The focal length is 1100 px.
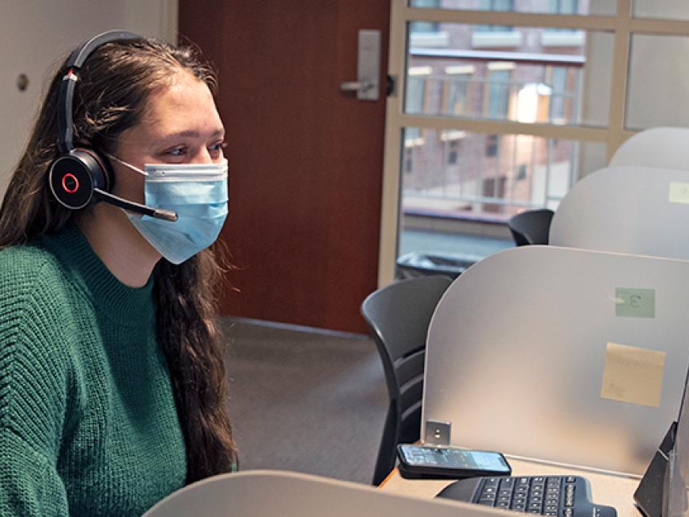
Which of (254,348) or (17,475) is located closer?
(17,475)

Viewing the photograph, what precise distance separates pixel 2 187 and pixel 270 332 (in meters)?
1.28

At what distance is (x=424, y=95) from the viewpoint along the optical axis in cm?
430

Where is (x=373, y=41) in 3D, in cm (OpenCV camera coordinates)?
(11, -84, 429)

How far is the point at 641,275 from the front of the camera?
163 centimetres

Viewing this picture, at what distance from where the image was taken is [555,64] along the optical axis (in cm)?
409

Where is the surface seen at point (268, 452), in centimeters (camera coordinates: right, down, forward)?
(-23, 58, 332)

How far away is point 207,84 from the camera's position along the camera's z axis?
1.51 meters

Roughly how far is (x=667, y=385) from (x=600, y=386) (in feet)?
0.32

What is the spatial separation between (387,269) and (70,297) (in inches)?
123

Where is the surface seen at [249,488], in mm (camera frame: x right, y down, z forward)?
(-66, 160, 767)

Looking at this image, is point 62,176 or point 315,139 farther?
point 315,139

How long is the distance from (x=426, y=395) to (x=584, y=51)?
2644mm

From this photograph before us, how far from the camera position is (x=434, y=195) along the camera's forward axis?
4555 mm

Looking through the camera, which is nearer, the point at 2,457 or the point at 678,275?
the point at 2,457

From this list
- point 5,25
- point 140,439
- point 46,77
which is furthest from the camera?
point 5,25

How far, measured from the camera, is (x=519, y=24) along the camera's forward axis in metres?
4.10

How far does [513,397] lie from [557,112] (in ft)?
8.54

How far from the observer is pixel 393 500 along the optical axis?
28.4 inches

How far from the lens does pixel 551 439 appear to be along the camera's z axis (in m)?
1.69

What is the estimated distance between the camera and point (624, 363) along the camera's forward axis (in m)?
1.65

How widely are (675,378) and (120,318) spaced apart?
0.81 meters

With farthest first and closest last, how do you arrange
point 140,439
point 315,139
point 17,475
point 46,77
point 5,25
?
point 315,139 > point 5,25 > point 46,77 > point 140,439 > point 17,475
